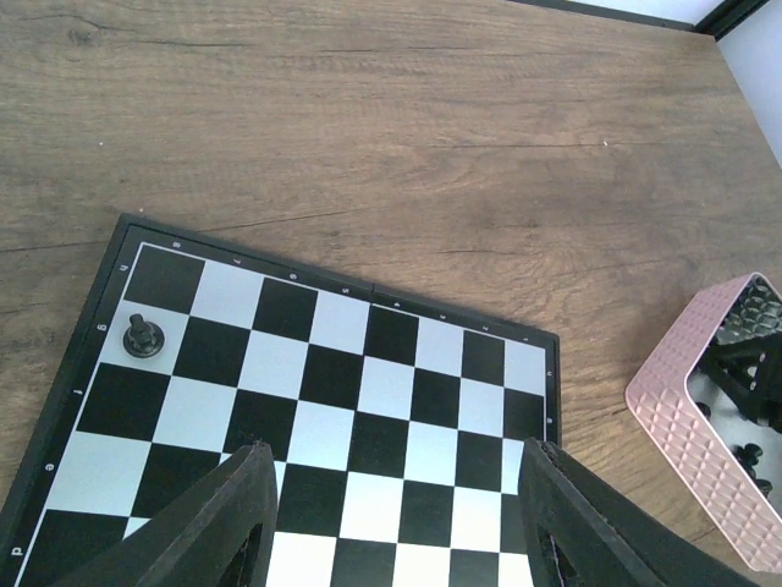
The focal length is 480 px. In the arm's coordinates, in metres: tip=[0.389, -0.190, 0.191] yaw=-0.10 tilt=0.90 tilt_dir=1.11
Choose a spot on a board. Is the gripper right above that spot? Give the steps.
Board: pixel (395, 402)
Spot straight below the gripper: (262, 485)
Error right in the picture ≈ 0.067 m
Error up in the picture ≈ 0.044 m
Picture right, in the arm's axes = (cos(yaw), sin(yaw)) = (cos(-0.10), sin(-0.10)) = (0.995, -0.100)
Picture up, in the arm's axes = (-sin(yaw), cos(yaw)) = (0.100, 0.995)
Move = error right * picture right + error up * picture up = 0.067 * (0.995, -0.100) + 0.044 * (0.100, 0.995) = (0.071, 0.037) m
Target = tip + move = (0.389, -0.190) + (0.071, 0.037) = (0.460, -0.153) m
Length of the move = sqrt(0.071^2 + 0.037^2) = 0.080 m
Lined up (within 0.02 m)? 0.080 >= 0.02, so no
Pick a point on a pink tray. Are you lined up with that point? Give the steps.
Pink tray: pixel (657, 398)
Spot straight below the gripper: (262, 485)
Error right in the picture ≈ 0.266 m
Error up in the picture ≈ 0.056 m
Picture right, in the arm's axes = (cos(yaw), sin(yaw)) = (cos(-0.10), sin(-0.10)) = (0.995, -0.100)
Picture up, in the arm's axes = (-sin(yaw), cos(yaw)) = (0.100, 0.995)
Move = error right * picture right + error up * picture up = 0.266 * (0.995, -0.100) + 0.056 * (0.100, 0.995) = (0.270, 0.029) m
Target = tip + move = (0.389, -0.190) + (0.270, 0.029) = (0.659, -0.161) m
Length of the move = sqrt(0.270^2 + 0.029^2) = 0.272 m
Lined up (within 0.02 m)? 0.272 >= 0.02, so no
